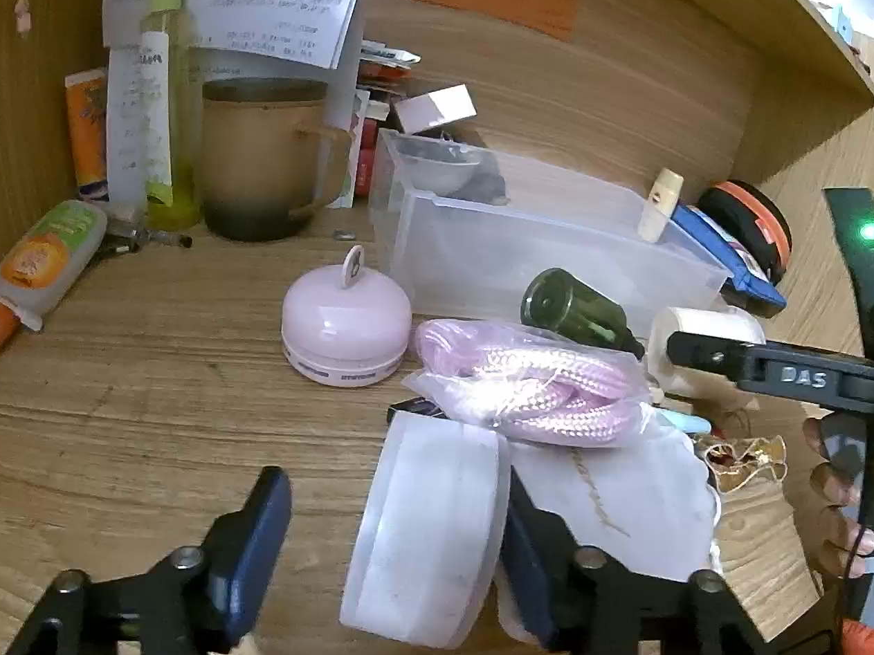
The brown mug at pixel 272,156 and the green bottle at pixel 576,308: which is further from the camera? The brown mug.
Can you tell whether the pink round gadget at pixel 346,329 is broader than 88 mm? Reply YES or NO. NO.
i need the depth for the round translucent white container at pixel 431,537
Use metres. It's 0.087 m away.
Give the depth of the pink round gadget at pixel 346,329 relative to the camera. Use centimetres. Maybe 18.0 cm.
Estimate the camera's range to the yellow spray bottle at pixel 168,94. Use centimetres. I'd estimate 21.8 cm.
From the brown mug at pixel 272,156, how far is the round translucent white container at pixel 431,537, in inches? Roughly 9.8 in in a straight line.
